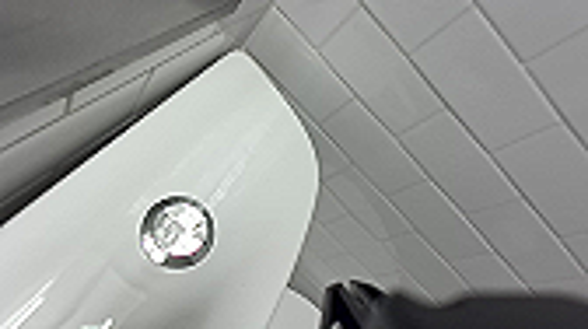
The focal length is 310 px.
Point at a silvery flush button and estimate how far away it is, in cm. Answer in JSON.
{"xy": [180, 225], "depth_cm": 24.9}
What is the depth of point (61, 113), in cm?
18.9
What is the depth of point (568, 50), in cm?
27.8
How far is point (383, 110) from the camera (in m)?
0.389
